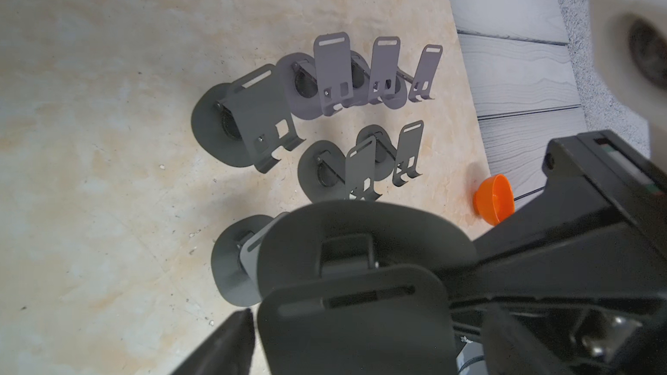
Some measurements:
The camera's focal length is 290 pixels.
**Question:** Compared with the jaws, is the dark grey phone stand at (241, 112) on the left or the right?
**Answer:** left

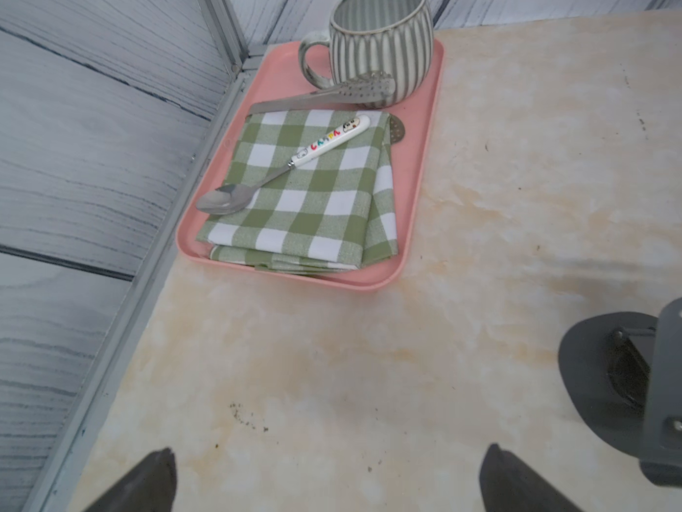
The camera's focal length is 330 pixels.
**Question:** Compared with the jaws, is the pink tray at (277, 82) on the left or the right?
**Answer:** left

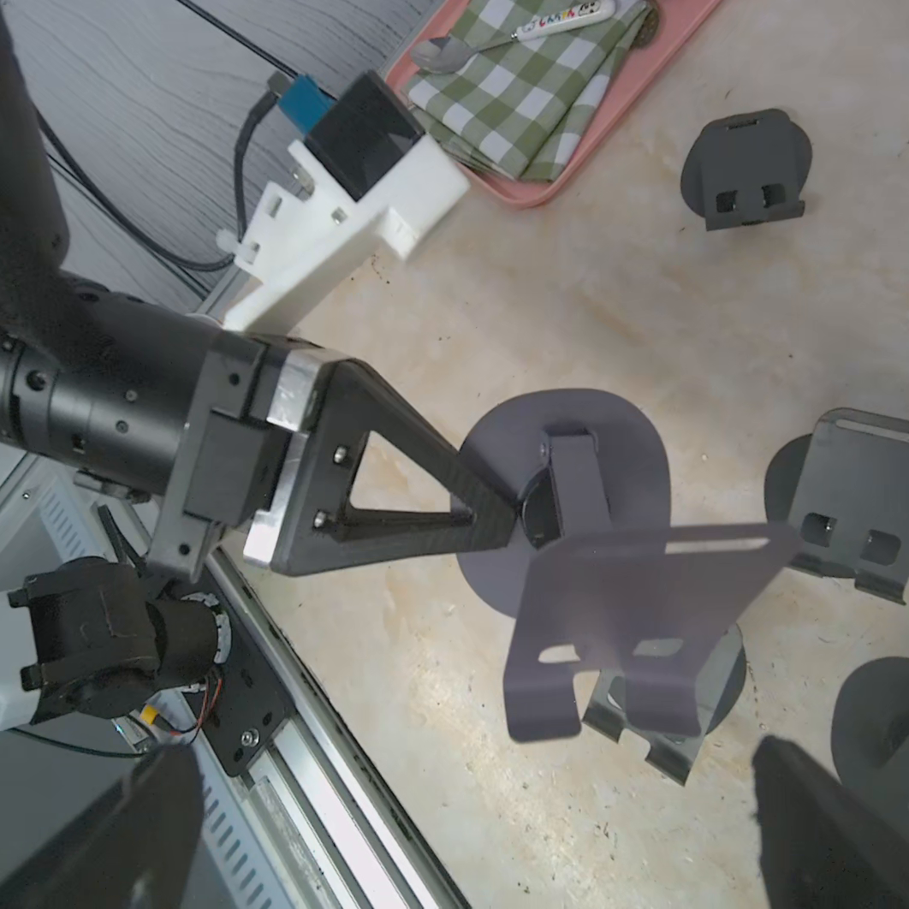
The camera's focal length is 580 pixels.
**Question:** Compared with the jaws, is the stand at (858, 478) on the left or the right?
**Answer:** right

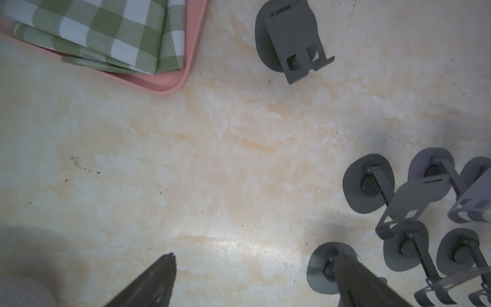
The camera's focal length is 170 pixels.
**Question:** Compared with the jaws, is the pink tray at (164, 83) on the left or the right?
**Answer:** left

